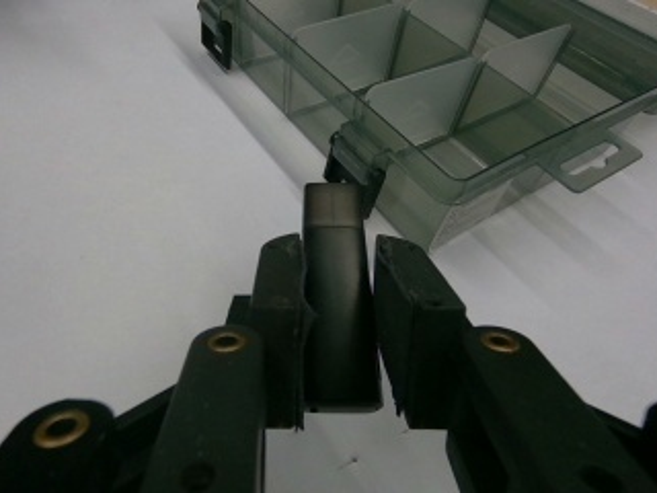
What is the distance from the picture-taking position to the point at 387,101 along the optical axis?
17.0cm

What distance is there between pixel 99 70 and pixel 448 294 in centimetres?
22.4

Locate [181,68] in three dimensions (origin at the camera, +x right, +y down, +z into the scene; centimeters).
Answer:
(-7.8, -9.4, 23.1)

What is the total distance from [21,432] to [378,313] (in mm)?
60

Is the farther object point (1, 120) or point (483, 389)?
point (1, 120)

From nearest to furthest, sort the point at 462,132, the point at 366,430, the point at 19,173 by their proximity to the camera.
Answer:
the point at 366,430, the point at 19,173, the point at 462,132

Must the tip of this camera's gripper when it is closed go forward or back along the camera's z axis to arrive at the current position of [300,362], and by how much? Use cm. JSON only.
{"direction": "back", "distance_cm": 3.9}

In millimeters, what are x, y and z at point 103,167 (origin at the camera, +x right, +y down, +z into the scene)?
(-95, -33, 182)

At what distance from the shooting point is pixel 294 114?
206 mm

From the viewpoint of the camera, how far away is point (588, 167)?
17.8 centimetres

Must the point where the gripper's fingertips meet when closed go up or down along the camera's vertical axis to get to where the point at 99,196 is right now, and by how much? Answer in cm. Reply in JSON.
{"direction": "up", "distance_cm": 2.6}

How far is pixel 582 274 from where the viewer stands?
0.179 m

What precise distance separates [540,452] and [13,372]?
0.142 meters

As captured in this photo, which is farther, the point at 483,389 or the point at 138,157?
the point at 138,157

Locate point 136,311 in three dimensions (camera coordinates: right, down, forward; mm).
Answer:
(-64, 22, 145)

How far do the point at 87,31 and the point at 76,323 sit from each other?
0.614 feet

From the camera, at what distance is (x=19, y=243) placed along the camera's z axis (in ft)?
0.507

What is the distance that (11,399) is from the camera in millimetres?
123

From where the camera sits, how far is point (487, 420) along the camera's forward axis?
0.060m

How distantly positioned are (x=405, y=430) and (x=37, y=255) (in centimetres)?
13.8

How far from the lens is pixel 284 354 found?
71 millimetres

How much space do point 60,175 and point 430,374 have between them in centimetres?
17.1

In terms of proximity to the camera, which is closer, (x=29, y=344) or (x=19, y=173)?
(x=29, y=344)

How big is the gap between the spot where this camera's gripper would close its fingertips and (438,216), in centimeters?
5.8

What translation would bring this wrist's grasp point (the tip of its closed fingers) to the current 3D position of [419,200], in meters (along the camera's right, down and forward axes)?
(0.030, -0.022, 0.045)

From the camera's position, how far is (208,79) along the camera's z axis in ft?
0.747

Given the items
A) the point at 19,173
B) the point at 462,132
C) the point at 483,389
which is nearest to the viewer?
the point at 483,389
